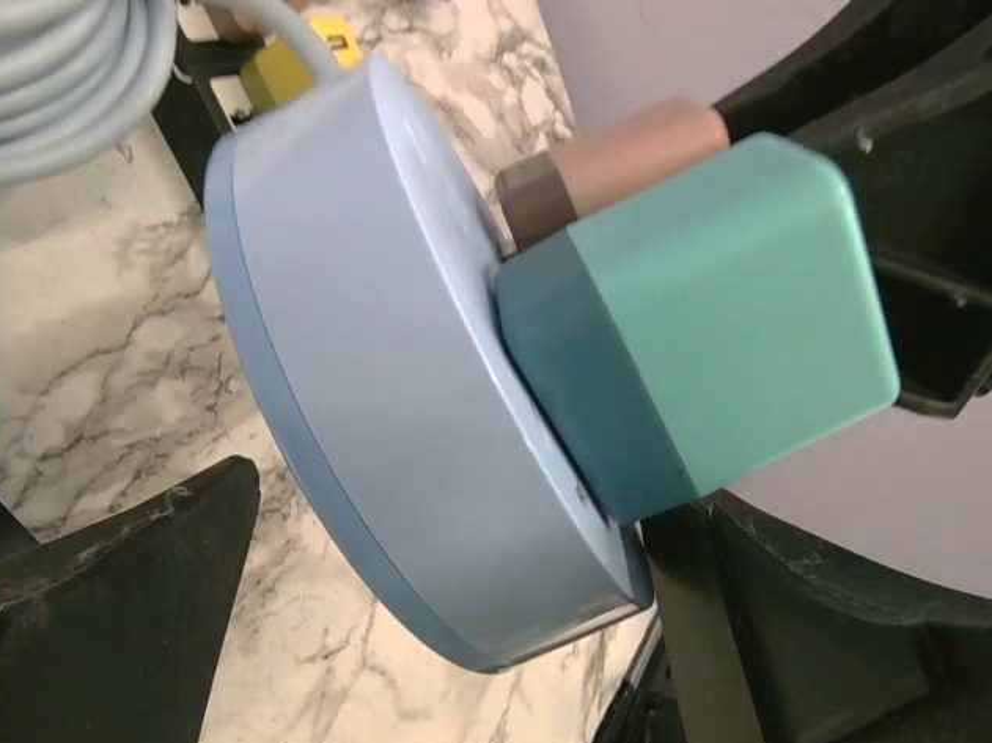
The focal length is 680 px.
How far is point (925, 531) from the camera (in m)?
0.663
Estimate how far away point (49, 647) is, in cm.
7.5
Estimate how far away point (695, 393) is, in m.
0.088
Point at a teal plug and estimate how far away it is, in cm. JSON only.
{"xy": [690, 313], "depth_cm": 8.4}
